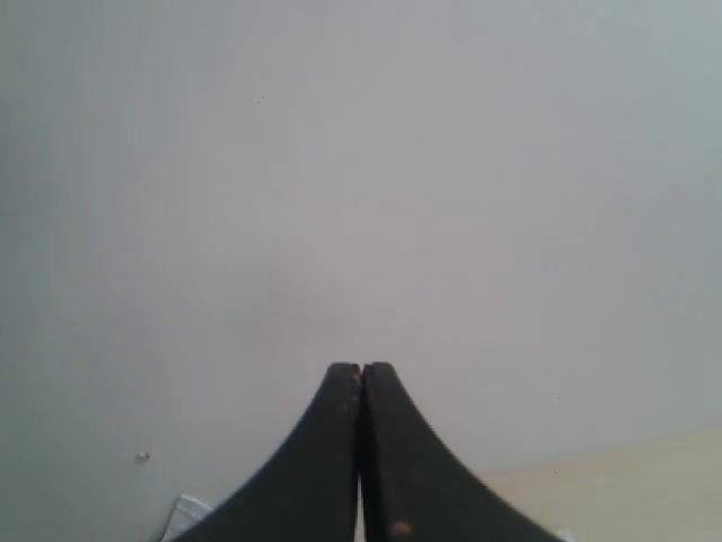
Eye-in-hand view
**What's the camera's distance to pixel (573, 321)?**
About 62.0 centimeters

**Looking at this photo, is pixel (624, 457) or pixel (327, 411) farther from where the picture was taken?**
Pixel (624, 457)

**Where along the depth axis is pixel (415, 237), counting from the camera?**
About 61.2 centimeters

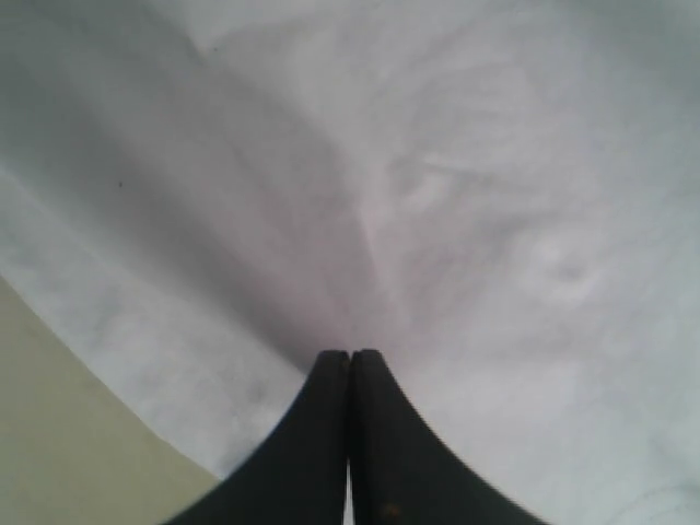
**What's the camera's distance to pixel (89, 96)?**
About 20.2 centimeters

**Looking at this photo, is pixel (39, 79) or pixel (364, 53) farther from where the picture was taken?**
Pixel (39, 79)

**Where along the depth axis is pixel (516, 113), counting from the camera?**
About 16.5 centimeters

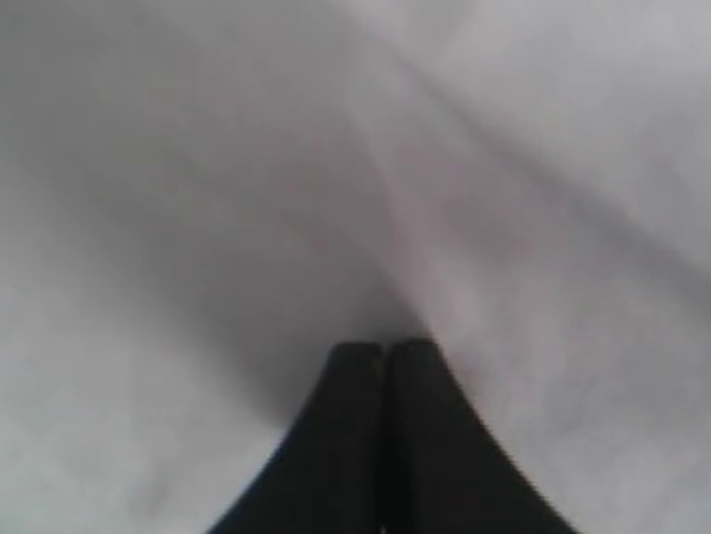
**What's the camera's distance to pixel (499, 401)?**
About 12.2 centimeters

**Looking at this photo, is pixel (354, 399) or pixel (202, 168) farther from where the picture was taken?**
Pixel (202, 168)

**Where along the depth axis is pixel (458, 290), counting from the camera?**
About 11.8 centimeters

